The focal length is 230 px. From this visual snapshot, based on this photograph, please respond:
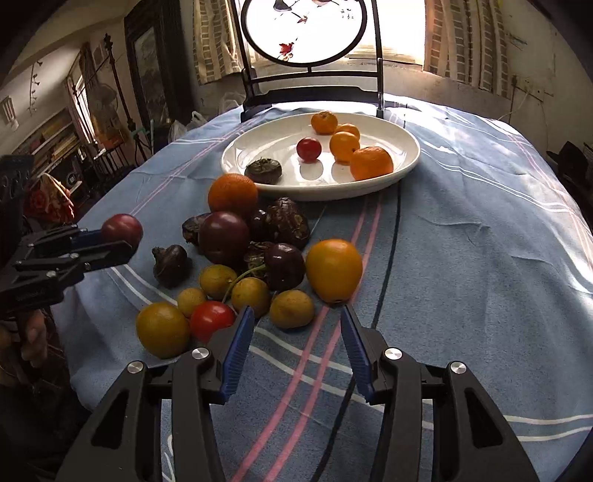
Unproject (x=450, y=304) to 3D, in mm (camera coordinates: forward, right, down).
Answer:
(130, 106, 36)

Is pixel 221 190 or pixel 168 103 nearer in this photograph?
pixel 221 190

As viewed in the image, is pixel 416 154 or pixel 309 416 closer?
pixel 309 416

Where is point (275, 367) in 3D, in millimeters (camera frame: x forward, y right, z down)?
(122, -13, 68)

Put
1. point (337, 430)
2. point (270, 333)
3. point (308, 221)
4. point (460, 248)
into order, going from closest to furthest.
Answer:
1. point (337, 430)
2. point (270, 333)
3. point (460, 248)
4. point (308, 221)

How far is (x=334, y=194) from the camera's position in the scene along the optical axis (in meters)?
0.191

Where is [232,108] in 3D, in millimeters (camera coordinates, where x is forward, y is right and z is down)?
(1066, -372, -814)

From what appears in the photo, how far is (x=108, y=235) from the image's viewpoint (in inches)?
5.27

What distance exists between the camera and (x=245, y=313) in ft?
0.361

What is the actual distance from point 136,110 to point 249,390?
228.3 centimetres

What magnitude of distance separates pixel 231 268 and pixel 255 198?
63 millimetres

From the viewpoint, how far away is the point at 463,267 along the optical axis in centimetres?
14.7

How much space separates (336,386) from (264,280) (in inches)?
3.16

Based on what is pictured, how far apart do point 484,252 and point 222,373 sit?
202mm

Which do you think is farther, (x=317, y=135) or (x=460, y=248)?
(x=317, y=135)

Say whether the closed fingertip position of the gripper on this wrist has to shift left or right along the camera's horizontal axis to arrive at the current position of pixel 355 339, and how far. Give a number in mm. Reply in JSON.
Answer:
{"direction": "right", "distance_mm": 23}

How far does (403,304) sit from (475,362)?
67mm

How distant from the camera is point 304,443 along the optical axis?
0.087m

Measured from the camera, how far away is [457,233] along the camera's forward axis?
16.8 cm

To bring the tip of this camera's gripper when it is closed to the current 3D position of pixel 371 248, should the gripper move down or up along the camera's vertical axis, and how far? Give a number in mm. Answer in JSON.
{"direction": "up", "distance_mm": 39}

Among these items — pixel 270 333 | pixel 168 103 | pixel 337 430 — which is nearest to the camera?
pixel 337 430

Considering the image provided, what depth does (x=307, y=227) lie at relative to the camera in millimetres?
181

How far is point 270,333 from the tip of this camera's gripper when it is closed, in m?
0.025

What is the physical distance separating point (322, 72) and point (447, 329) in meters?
0.565

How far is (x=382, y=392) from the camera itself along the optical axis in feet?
0.204

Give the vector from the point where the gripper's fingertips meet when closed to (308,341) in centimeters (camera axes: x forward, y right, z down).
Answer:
(0.2, 0.5, 1.7)

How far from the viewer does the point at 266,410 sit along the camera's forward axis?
0.103 m
